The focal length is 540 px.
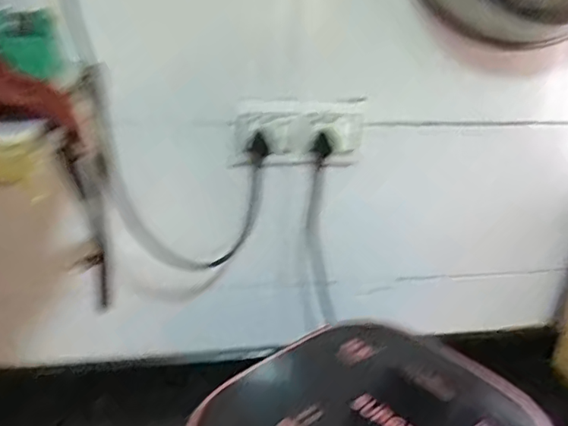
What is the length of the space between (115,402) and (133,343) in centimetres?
9.9

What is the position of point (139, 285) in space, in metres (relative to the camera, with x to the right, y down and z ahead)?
(-0.199, 0.099, 0.746)

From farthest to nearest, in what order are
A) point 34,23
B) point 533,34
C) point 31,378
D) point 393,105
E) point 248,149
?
point 393,105
point 31,378
point 248,149
point 533,34
point 34,23

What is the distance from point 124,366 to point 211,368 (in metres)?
0.130

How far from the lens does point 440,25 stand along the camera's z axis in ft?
2.178

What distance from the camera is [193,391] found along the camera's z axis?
2.730ft

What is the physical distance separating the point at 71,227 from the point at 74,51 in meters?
0.249

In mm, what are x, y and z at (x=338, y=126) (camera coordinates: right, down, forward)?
(70, -111, 698)

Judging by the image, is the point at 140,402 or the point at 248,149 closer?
the point at 248,149

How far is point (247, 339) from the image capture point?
0.803 metres

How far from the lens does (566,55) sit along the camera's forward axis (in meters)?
0.663

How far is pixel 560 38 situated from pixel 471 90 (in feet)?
0.582

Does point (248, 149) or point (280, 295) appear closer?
point (248, 149)

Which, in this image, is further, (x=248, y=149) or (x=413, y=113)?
(x=413, y=113)

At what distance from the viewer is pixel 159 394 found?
82.7 centimetres

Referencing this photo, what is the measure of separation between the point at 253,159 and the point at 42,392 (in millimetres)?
452

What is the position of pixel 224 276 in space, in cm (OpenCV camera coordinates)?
(-8.4, 9.0, 76.6)

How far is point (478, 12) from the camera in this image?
60.6cm

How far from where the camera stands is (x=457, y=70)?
0.745 metres

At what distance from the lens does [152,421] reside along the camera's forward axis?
821 mm

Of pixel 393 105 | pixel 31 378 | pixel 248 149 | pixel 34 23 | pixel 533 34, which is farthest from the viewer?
pixel 393 105

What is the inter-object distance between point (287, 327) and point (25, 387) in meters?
0.380

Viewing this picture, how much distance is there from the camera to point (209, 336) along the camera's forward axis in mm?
799
